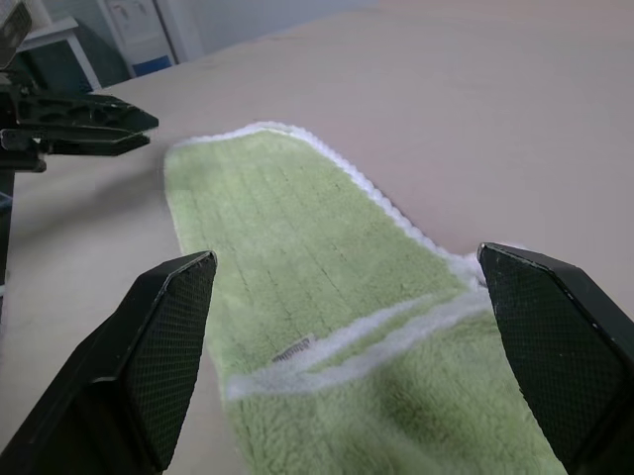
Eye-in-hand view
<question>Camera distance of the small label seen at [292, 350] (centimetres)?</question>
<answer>15.7 centimetres</answer>
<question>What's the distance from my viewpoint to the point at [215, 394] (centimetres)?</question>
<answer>15.2 centimetres</answer>
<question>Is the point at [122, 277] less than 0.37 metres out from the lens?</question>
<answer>Yes</answer>
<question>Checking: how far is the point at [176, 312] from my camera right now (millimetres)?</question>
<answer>75 millimetres</answer>
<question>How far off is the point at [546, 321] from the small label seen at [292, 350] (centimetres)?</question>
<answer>10.2 centimetres</answer>
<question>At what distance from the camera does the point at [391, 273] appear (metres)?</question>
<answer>0.178 metres</answer>
